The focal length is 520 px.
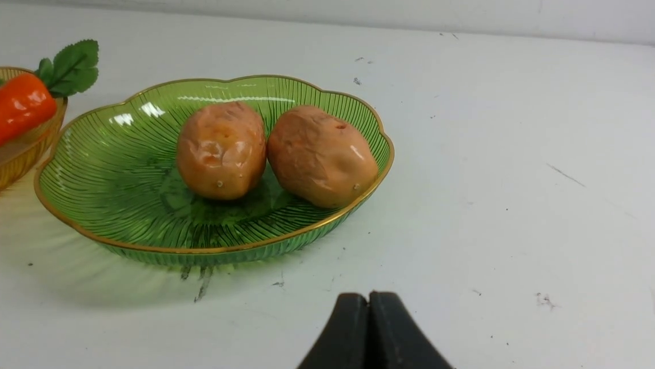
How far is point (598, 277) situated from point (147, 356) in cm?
27.7

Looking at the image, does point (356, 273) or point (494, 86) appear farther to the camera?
point (494, 86)

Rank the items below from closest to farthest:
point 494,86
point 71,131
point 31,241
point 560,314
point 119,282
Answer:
point 560,314 < point 119,282 < point 31,241 < point 71,131 < point 494,86

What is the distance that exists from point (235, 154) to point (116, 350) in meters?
0.140

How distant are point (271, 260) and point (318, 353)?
0.860ft

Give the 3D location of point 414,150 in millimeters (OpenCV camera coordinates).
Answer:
(77, -31, 460)

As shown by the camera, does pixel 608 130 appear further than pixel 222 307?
Yes

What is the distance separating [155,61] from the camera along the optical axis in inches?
24.92

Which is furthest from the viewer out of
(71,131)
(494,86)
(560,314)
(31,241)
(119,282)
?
(494,86)

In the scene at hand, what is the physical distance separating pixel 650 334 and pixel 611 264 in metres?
0.058

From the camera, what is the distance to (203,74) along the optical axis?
601 mm

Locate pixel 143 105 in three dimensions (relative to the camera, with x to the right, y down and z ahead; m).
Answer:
(-0.156, -0.067, 0.451)

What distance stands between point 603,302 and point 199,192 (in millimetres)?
273

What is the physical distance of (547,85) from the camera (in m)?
0.565

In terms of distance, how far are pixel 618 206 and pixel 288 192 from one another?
25.2 centimetres

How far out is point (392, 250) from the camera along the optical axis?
0.351 metres

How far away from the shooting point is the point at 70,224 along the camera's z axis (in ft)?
1.056

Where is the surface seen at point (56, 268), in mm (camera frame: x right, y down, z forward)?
(-175, 55, 345)

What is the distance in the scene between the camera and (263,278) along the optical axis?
1.090ft

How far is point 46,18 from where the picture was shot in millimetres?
769

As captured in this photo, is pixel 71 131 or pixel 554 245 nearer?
pixel 554 245

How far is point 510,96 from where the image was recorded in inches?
21.41

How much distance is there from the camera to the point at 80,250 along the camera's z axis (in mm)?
359
